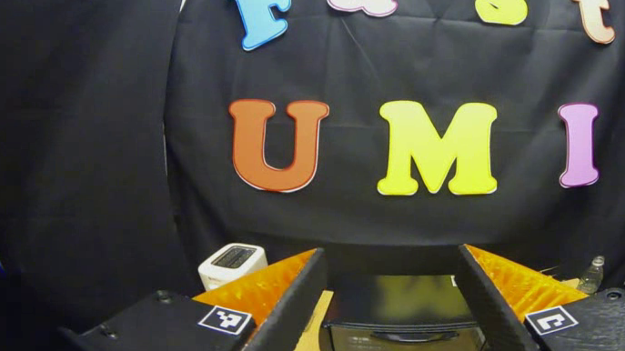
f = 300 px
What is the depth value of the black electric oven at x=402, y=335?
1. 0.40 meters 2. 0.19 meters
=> 1
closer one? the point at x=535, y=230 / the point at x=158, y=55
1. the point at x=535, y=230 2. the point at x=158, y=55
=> 1
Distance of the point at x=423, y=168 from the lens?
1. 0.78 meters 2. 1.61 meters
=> 1
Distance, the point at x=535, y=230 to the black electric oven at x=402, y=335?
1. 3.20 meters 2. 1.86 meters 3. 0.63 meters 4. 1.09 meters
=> 3
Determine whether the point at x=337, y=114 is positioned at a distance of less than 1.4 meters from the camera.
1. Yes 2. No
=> 1
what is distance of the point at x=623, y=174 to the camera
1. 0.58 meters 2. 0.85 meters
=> 1
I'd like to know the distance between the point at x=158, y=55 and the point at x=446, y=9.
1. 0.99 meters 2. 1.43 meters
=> 1
